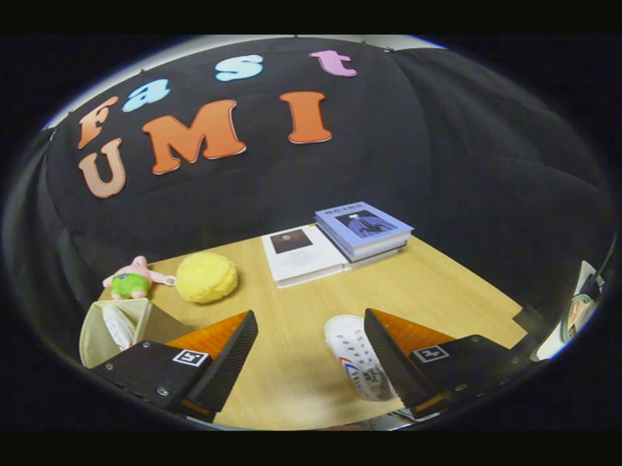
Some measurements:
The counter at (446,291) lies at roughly 35.8 cm from the camera.
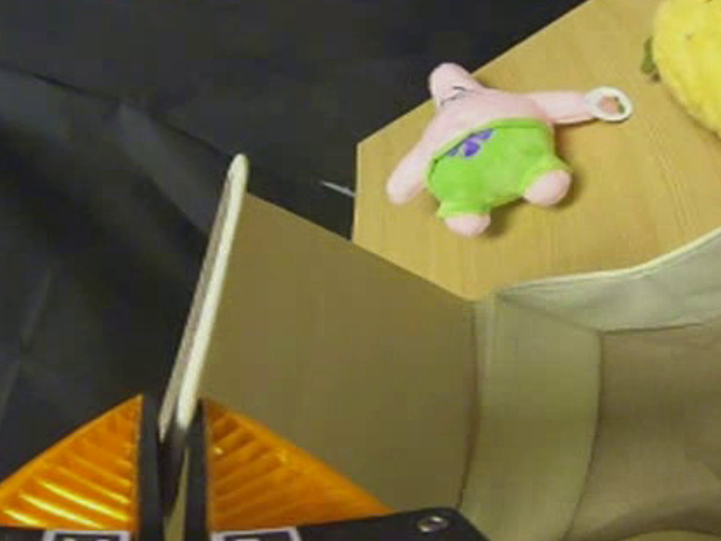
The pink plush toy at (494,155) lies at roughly 46.5 cm from the camera.
